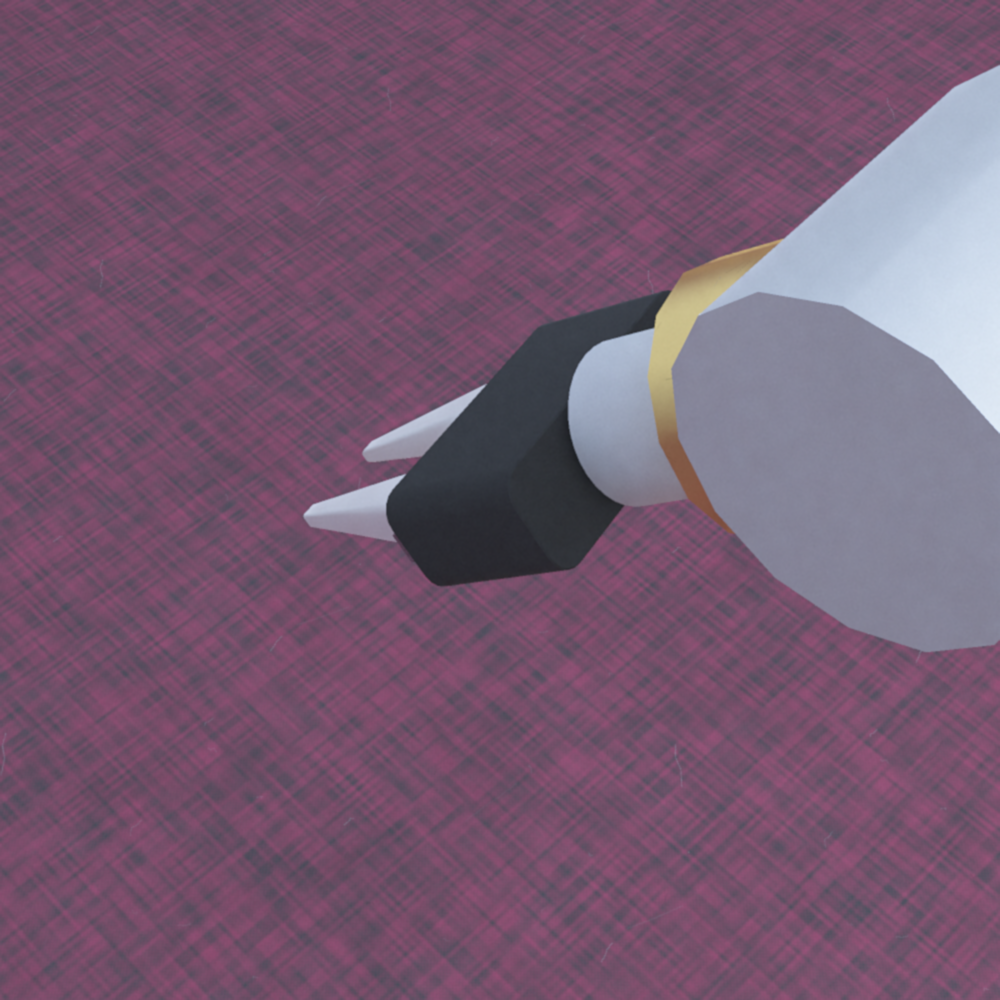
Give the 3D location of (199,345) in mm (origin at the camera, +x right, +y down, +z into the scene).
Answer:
(-189, -97, 1145)

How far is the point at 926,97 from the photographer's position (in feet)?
4.283

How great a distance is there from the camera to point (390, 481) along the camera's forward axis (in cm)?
56.4

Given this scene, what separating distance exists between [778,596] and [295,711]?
280 millimetres

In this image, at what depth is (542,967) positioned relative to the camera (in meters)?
0.894

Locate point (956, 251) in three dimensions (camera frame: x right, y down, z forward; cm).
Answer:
(9.6, -5.2, 38.2)

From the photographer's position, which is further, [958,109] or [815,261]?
[958,109]

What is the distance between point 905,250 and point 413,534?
0.609ft

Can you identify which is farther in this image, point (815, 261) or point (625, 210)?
point (625, 210)

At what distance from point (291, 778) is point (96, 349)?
1.104ft

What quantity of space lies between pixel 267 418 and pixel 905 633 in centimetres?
72.8

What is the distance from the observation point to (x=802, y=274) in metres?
0.387

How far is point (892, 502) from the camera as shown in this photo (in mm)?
399

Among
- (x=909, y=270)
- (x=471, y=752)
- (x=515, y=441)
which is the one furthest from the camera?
(x=471, y=752)

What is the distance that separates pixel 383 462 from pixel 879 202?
70.6 cm

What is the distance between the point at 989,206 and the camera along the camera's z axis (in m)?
0.391

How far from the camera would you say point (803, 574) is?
43.9 cm

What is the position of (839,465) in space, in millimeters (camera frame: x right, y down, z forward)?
(75, -8, 404)

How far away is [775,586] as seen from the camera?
1.038 metres

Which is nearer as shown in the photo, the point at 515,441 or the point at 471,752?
the point at 515,441

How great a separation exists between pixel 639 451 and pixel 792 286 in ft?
0.348

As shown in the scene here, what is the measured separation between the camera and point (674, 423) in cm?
45.2

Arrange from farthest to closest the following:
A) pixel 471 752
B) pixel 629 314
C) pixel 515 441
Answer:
pixel 471 752, pixel 629 314, pixel 515 441
